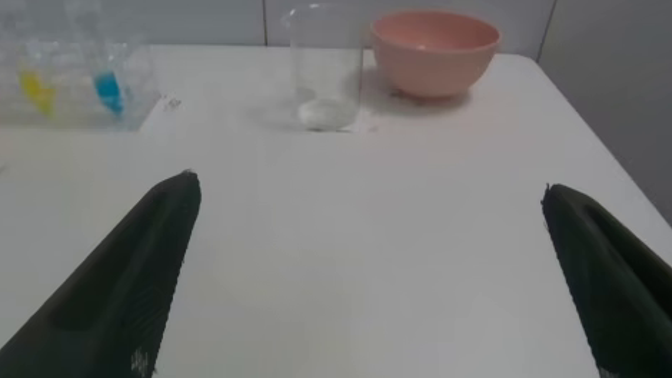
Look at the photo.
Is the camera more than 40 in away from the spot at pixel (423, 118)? No
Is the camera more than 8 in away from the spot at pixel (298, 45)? Yes
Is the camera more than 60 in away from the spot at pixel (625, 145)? No
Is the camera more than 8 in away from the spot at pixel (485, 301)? Yes
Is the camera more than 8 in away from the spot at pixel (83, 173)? Yes
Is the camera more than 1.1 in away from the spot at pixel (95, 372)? Yes
